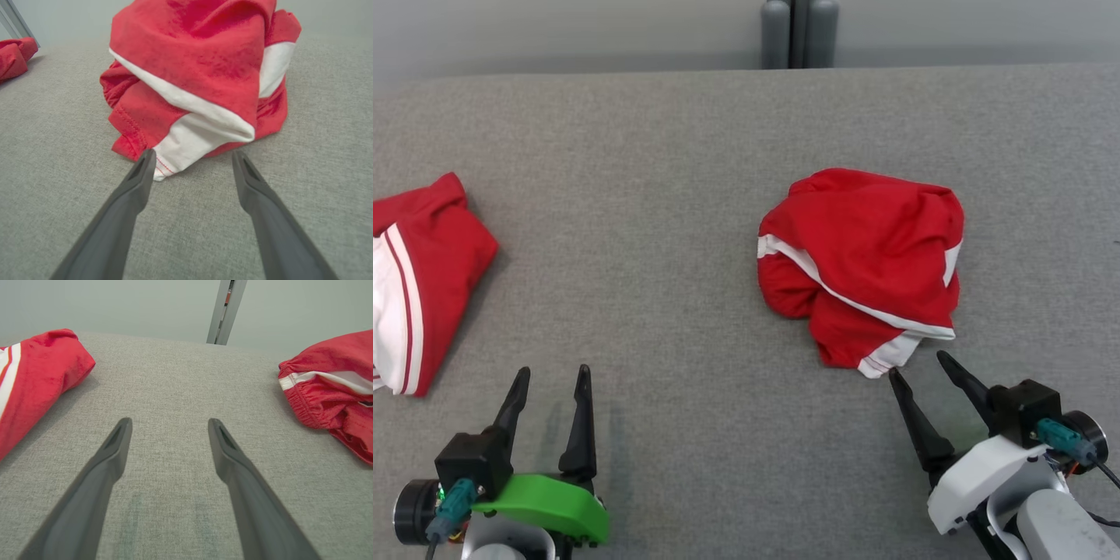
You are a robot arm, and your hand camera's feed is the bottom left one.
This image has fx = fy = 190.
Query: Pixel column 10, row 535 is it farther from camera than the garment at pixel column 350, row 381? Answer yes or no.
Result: No.
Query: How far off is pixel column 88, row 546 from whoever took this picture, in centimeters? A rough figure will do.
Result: The camera is 6 cm from pixel column 88, row 546.
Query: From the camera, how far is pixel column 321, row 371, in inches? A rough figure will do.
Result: About 9 in.
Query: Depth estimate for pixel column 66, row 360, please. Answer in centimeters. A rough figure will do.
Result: Close to 18 cm.
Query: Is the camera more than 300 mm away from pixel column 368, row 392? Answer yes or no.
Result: No.
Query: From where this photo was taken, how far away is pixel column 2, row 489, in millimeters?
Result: It's 126 mm away.
